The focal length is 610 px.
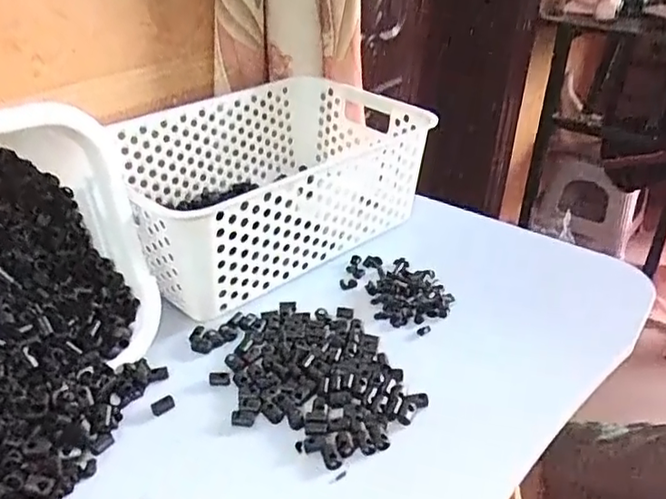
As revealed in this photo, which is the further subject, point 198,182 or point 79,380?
point 198,182

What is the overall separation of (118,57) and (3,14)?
12.1cm

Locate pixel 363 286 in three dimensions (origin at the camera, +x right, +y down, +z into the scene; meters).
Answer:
(0.027, 0.033, 0.546)

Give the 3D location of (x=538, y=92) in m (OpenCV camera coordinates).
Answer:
(0.555, -0.423, 1.645)

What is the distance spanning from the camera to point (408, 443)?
0.402 meters

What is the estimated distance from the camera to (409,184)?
601 millimetres

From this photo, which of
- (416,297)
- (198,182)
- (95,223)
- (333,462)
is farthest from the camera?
(198,182)

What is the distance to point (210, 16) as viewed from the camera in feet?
2.084

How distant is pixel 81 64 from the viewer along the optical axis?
1.838 ft

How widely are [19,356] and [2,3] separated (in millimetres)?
285

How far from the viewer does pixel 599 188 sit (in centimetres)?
166.1

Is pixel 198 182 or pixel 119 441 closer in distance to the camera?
pixel 119 441

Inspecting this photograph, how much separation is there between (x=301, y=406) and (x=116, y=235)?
18.1 cm

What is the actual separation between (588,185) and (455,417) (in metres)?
1.443

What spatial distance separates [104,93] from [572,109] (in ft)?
5.125

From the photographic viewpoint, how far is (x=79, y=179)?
437mm

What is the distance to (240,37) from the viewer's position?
650mm

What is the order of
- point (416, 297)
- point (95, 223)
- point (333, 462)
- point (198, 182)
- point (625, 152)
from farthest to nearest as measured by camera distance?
point (625, 152) → point (198, 182) → point (416, 297) → point (95, 223) → point (333, 462)

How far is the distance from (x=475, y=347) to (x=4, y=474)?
0.344m

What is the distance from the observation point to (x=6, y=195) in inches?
16.83

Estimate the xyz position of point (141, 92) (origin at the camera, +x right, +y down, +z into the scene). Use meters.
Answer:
(-0.200, -0.164, 0.636)

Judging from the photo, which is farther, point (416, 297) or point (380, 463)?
point (416, 297)

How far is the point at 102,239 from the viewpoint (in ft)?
1.474
